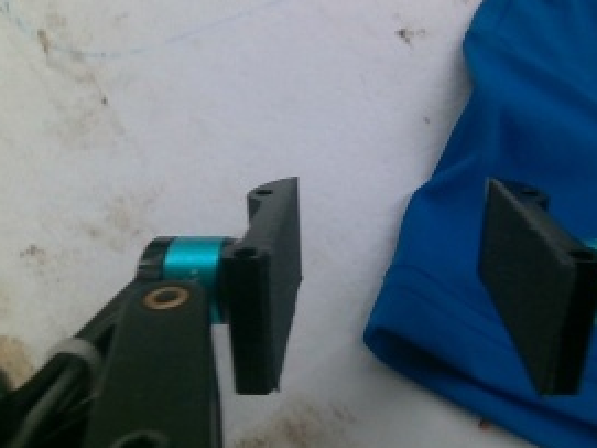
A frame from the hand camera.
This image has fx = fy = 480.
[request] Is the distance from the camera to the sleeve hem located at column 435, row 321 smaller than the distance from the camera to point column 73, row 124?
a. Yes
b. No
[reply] a. Yes
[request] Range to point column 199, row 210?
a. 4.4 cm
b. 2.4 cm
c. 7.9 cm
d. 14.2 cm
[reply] d. 14.2 cm
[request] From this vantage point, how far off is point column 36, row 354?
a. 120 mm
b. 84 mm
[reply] a. 120 mm
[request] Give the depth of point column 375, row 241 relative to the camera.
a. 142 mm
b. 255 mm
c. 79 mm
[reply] a. 142 mm
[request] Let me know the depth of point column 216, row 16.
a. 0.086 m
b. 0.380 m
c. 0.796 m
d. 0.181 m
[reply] d. 0.181 m
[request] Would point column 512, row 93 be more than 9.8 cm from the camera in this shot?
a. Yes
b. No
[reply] a. Yes
